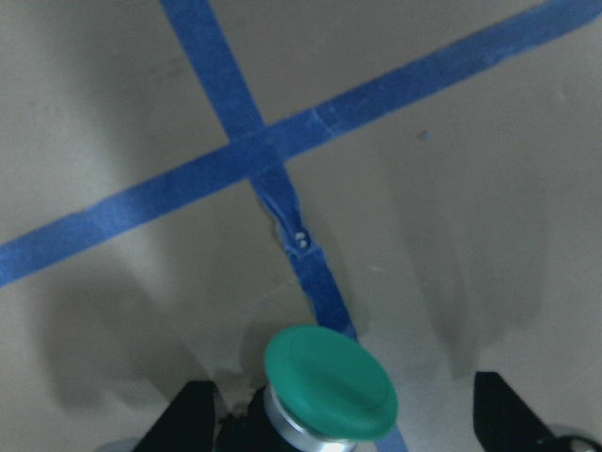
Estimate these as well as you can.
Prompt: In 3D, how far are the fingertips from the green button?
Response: 2.0 in

